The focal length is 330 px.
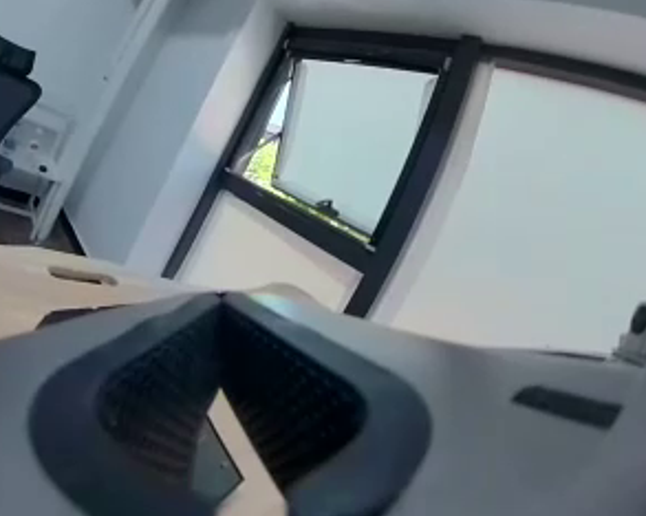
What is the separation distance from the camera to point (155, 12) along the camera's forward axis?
127.3cm

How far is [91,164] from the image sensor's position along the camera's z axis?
5.532 feet

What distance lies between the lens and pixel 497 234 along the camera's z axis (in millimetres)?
1114

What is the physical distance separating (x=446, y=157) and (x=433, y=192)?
0.125m

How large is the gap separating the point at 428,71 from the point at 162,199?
4.016 ft

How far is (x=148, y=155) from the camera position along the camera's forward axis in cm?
139.9

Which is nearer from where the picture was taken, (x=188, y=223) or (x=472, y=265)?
(x=472, y=265)

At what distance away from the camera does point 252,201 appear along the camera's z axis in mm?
1439

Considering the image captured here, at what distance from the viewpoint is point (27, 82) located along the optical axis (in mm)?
889

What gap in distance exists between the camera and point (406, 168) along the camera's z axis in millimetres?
1147

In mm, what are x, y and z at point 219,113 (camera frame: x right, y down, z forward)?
(-447, -634, 1343)

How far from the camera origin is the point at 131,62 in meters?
1.342

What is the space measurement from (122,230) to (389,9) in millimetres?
1517

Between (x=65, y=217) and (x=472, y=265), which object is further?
(x=65, y=217)

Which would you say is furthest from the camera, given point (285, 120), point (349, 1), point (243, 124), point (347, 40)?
point (285, 120)

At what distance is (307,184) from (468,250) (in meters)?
0.797

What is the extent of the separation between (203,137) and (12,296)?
1.226 m

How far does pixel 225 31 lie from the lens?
1.249 metres

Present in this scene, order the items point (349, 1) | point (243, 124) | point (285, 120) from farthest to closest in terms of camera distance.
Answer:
1. point (285, 120)
2. point (243, 124)
3. point (349, 1)

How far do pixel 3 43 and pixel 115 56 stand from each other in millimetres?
654

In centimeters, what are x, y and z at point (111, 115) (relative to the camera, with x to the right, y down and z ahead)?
(-128.5, -81.8, 162.9)

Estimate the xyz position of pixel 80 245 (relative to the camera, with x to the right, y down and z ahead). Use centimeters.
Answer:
(-132.9, 2.1, 158.6)
